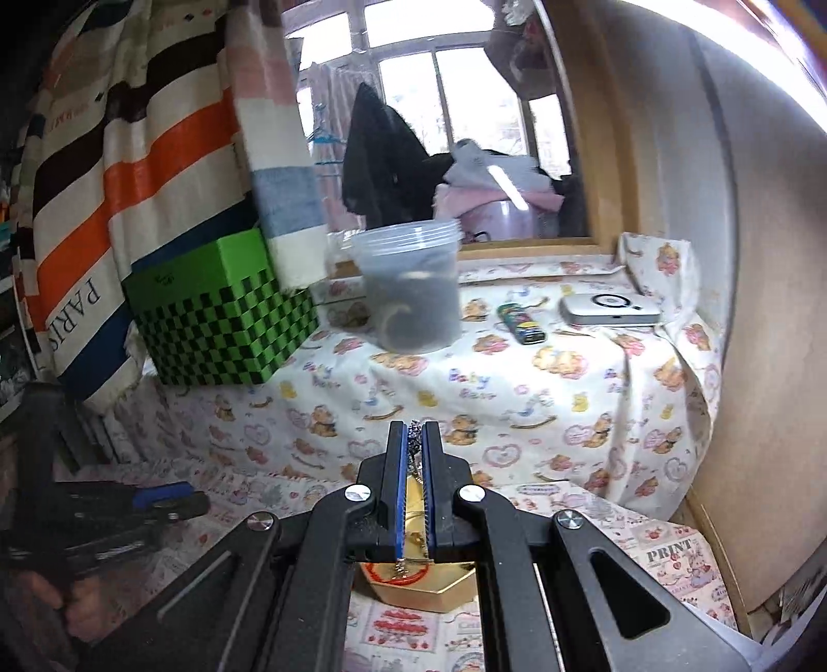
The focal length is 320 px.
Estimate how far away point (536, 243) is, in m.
0.347
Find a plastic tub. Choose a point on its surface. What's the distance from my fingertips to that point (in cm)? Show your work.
Where the fingertips would meet: pixel (416, 436), depth ≈ 12.9 cm
Plastic tub: pixel (406, 264), depth ≈ 23.4 cm
Ahead = object depth - fingertip depth = 23.4 - 12.9 = 10.5 cm
Right of the fingertips ≈ -0.7 cm
Down from the fingertips ≈ -10.0 cm
Total distance = √(ahead² + right² + down²) = √(10.5² + (-0.7)² + (-10.0)²) = 14.5 cm
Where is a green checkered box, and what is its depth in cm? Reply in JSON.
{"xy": [213, 318], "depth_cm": 23.4}
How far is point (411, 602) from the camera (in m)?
0.173
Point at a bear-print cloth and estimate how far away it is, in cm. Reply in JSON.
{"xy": [613, 411], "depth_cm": 24.2}
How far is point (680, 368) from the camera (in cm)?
20.3
